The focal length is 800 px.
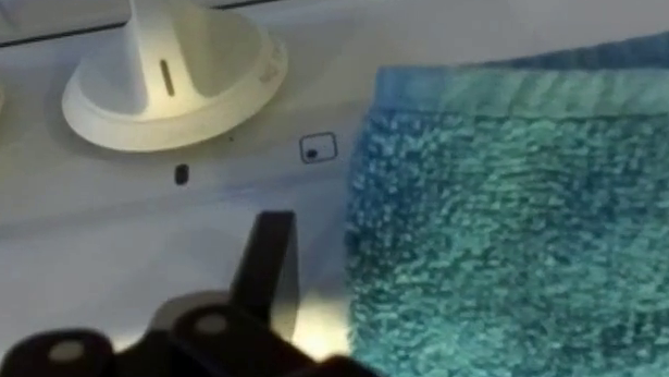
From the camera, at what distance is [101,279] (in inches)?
6.92

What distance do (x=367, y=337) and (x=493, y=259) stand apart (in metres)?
0.027

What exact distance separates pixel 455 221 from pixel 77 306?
0.083 m

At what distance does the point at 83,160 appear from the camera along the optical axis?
0.203 metres

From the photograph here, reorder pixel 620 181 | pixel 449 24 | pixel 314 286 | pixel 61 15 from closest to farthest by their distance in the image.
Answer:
pixel 620 181, pixel 314 286, pixel 449 24, pixel 61 15

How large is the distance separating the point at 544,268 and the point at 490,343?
0.055 ft

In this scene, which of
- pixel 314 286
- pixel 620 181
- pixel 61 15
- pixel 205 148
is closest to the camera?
pixel 620 181

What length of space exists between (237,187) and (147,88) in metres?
0.032

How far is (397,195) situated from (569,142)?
0.033 m

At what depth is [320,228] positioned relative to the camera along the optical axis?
0.578 feet

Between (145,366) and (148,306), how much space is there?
0.203ft

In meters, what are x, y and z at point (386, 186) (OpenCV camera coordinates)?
(0.010, 0.000, 0.147)

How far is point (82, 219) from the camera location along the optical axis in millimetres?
189

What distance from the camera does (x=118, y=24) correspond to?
0.882 ft

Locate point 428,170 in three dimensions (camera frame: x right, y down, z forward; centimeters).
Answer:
(1.7, -0.3, 14.6)

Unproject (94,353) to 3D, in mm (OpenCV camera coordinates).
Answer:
(-31, 21, 106)

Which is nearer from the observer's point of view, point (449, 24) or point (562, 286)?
point (562, 286)

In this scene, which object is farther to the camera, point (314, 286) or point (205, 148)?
point (205, 148)

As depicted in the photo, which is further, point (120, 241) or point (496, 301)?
point (120, 241)

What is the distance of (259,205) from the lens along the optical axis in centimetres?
18.4

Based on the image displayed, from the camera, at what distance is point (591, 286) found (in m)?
0.142

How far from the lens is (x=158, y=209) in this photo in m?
0.187

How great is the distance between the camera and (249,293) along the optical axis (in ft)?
0.410
